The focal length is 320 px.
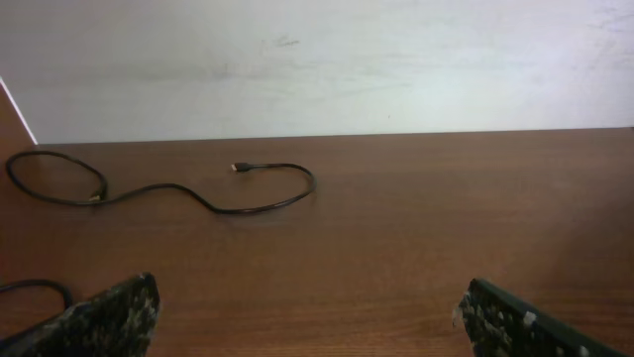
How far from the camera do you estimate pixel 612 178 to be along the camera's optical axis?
466 millimetres

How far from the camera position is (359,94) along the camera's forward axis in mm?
591

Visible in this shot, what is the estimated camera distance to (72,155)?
1.916 feet

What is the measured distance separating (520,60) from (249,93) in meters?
0.487

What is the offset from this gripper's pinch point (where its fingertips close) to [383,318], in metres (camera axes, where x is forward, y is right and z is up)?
(0.184, 0.059, -0.088)

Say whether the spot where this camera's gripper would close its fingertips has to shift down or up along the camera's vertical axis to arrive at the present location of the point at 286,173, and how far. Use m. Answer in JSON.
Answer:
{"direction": "up", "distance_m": 0.043}

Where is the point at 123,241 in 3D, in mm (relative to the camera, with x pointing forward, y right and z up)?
(374, -228, -73)

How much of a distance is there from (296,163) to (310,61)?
182 millimetres

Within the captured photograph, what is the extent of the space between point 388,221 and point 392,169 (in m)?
0.134

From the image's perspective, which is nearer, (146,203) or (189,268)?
(189,268)

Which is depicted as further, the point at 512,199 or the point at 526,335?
the point at 512,199

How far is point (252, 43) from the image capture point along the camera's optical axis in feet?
1.791

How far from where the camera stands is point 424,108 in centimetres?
60.4

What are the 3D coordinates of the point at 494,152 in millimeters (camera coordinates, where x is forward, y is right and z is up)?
(548, 303, 46)

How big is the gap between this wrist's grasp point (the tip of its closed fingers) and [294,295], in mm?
222

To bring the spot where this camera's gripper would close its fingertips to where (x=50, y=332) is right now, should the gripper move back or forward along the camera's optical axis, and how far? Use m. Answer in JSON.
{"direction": "back", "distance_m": 0.035}

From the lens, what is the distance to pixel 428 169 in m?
0.503

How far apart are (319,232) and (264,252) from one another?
6.9cm

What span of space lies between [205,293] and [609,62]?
74.3cm

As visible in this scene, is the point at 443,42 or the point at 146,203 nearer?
the point at 146,203

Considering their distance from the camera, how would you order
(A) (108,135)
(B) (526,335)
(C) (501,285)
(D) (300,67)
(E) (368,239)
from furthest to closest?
(A) (108,135) > (D) (300,67) > (E) (368,239) > (C) (501,285) > (B) (526,335)

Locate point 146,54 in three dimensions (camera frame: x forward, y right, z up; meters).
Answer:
(0.553, -0.297, 0.217)

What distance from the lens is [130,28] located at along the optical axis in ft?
1.746

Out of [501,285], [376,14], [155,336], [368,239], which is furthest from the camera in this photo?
[376,14]

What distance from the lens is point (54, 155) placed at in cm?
58.2

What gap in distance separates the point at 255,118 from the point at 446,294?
45.2cm

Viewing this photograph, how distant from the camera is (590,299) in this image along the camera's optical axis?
0.947 ft
